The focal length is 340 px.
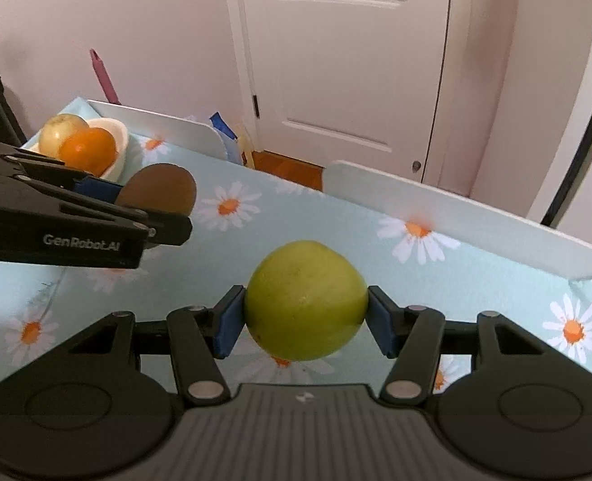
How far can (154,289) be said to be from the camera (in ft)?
0.756

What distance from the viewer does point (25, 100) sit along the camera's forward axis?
609mm

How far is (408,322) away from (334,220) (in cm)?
16.4

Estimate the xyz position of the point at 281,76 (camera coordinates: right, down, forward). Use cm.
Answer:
(-5.9, -64.5, 122.3)

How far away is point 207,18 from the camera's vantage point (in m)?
1.020

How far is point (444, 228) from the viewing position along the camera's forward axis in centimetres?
23.6

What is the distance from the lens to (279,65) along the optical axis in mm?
1183

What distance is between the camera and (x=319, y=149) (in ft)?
4.623

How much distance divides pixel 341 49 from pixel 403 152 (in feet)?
1.478

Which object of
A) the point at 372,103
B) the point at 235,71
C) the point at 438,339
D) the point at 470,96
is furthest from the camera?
the point at 235,71

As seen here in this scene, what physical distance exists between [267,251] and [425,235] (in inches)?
4.65

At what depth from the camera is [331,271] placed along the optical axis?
0.124 meters

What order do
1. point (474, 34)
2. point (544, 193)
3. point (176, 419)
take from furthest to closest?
point (474, 34)
point (544, 193)
point (176, 419)

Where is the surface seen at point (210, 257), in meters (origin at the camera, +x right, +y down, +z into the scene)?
(-0.064, 0.013, 0.247)

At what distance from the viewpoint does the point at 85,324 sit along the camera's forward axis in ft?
0.694

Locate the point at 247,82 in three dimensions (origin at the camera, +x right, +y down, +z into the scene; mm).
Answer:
(-210, -671, 1316)

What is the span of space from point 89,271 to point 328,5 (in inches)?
42.25

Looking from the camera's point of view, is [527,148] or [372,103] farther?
[372,103]

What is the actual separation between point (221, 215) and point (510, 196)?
1.207 feet

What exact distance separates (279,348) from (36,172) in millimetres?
173

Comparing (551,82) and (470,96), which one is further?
(470,96)

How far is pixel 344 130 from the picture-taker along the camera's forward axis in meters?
1.269

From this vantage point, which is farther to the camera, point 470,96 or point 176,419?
point 470,96
